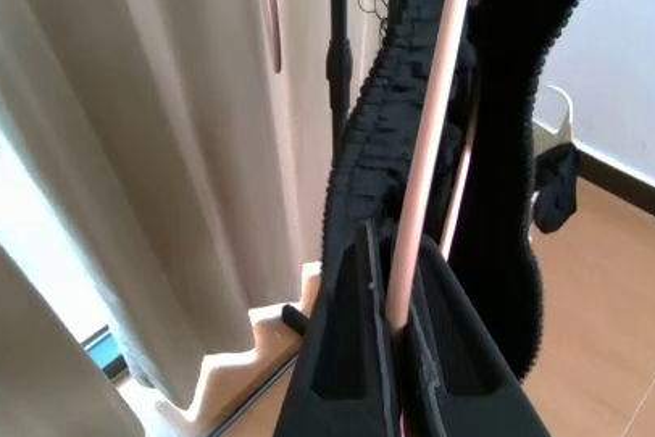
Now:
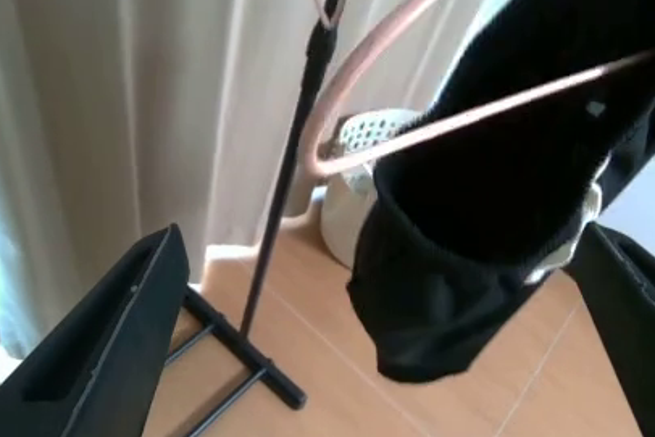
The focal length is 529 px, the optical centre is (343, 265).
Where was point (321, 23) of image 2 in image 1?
[335, 44]
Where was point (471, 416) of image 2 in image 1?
[593, 408]
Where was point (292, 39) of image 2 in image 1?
hidden
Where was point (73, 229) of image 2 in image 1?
[166, 271]
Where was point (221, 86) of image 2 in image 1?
[271, 119]
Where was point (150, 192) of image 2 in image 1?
[230, 226]
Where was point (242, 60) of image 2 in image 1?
[289, 90]
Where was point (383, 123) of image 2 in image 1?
hidden
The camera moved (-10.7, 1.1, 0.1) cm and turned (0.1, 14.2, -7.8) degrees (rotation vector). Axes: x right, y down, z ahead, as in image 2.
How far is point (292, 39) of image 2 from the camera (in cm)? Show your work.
Match in image 1: hidden, so can't triangulate
Estimated depth ≈ 87.9 cm
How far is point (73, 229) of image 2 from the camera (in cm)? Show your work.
Match in image 1: (166, 271)
Lens distortion: small
With the camera's turn undone = (166, 271) rotated by (-0.1, -14.2, 7.8) degrees = (5, 236)
Parallax in x = 5 − 73 = -68 px
Pixels from centre = 5 − 343 = -338 px
Depth = (focal length × move right − pixels from centre × move ahead) / parallax = (529 × (-10.7) − (-338) × 0.1) / (-68) = (-5660.3 − (-33.8)) / (-68) = -5626.5 / (-68) = 82.7 cm
